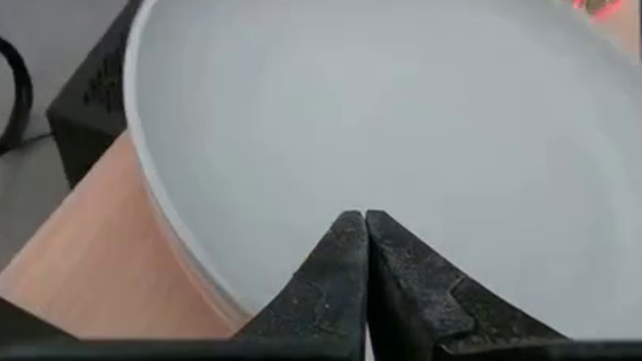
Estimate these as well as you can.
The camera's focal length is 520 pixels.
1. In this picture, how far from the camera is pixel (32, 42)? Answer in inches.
Somewhere near 51.7 inches.
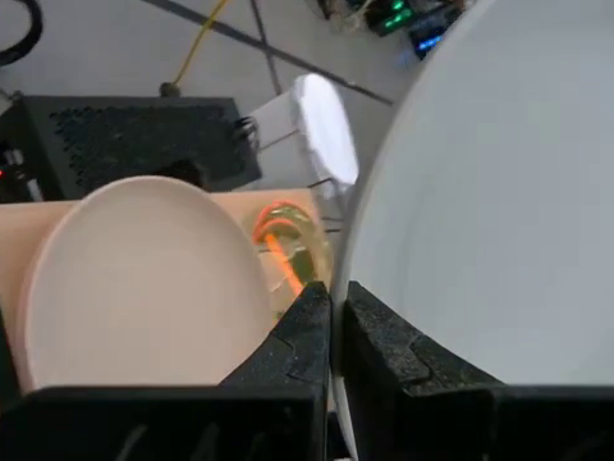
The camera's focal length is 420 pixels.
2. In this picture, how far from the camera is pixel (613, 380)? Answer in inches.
Somewhere near 6.2 inches.
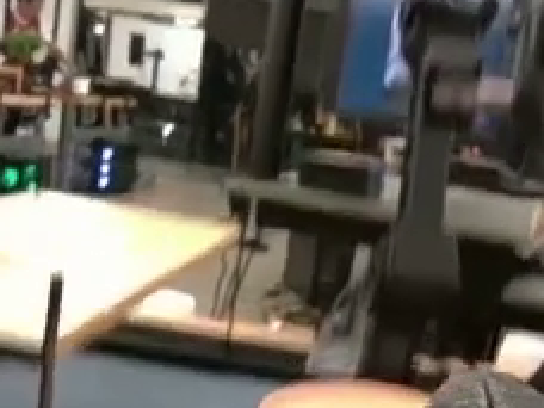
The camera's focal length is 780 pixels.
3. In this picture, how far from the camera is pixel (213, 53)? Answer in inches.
Somewhere near 177.0 inches.
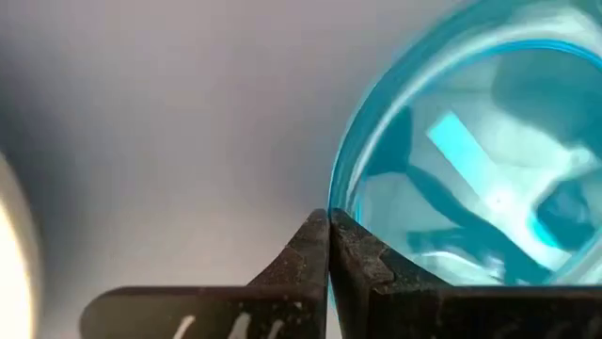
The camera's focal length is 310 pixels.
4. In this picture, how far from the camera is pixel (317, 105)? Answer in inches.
Somewhere near 3.9 inches.
